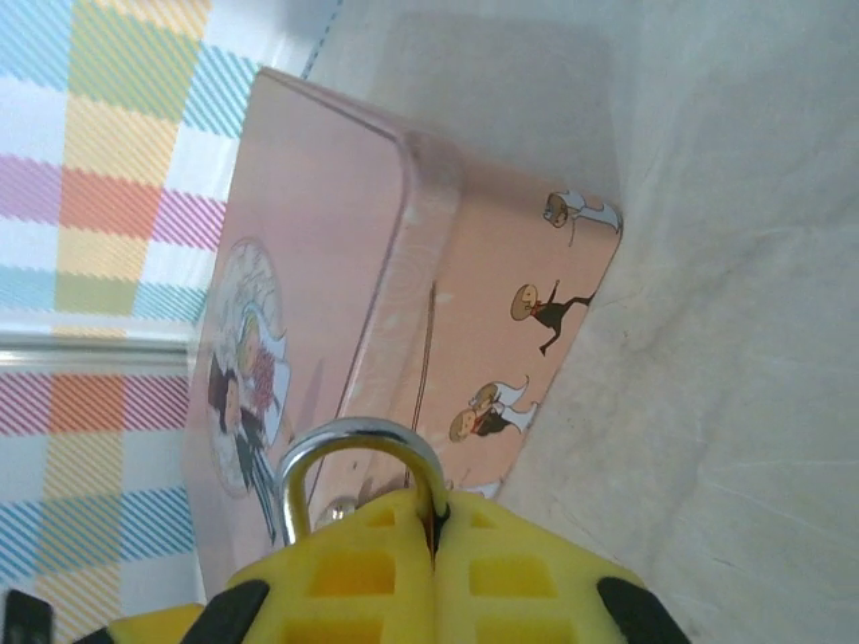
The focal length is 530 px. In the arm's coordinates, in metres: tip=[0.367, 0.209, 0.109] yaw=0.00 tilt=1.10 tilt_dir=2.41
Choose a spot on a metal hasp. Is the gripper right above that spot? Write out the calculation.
Metal hasp: at (377, 435)
Going straight down, the gripper lands at: (716, 481)
Error right in the image ≈ 0.010 m, ignoring height (the point only appears left of the landing spot because of the viewpoint)
Error up in the image ≈ 0.015 m
Image right, in the arm's axes = (cos(yaw), sin(yaw)) = (cos(0.00), sin(0.00)) = (1.000, 0.000)
Image up, in the arm's axes = (-sin(yaw), cos(yaw)) = (0.000, 1.000)
Move = error right · image right + error up · image up = 0.010 · (1.000, 0.000) + 0.015 · (0.000, 1.000) = (0.010, 0.015) m
New position = tip + move = (0.367, 0.209) + (0.010, 0.015) = (0.377, 0.224) m
Length of the move = √(0.010² + 0.015²) = 0.018 m
Lined up (within 0.02 m)? 0.018 < 0.02, so yes
